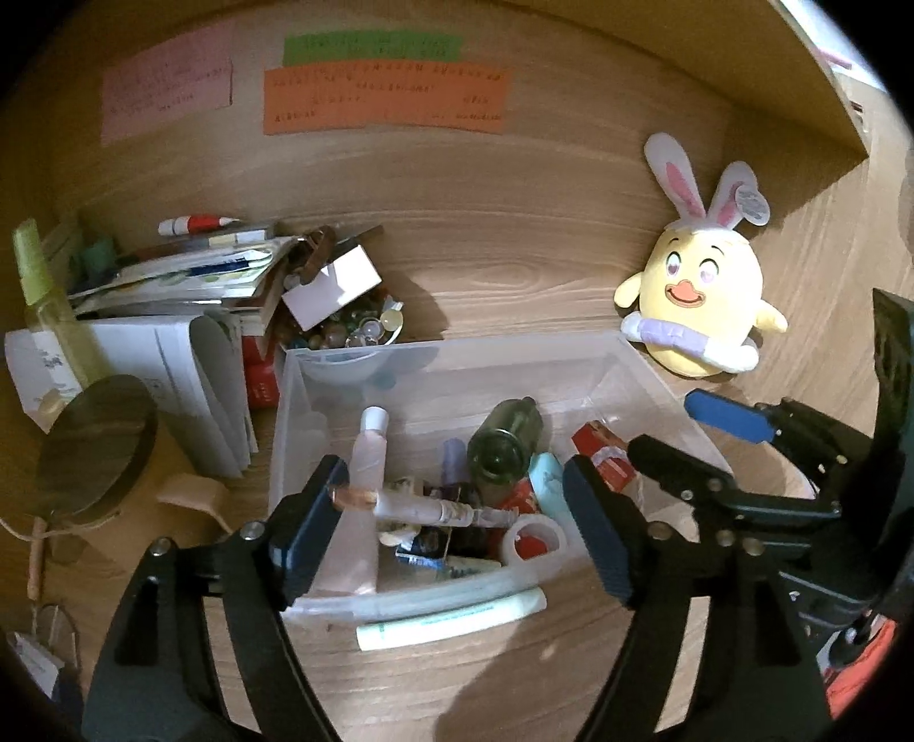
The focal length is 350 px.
<question>Would a gripper starting at the left edge of the image have more or less risk of hitting the yellow plush chick than one at the right edge?</question>
<answer>less</answer>
<question>Which vertical edge of the picture, left or right, is furthest from the yellow plush chick?</question>
<answer>left</answer>
<question>Would a stick that only spans the distance from the camera to the pale tube be long enough to touch the yellow plush chick from the camera?</question>
<answer>no</answer>
<question>Does reaching the yellow plush chick with the camera take a longer move than reaching the pale tube?</question>
<answer>yes</answer>
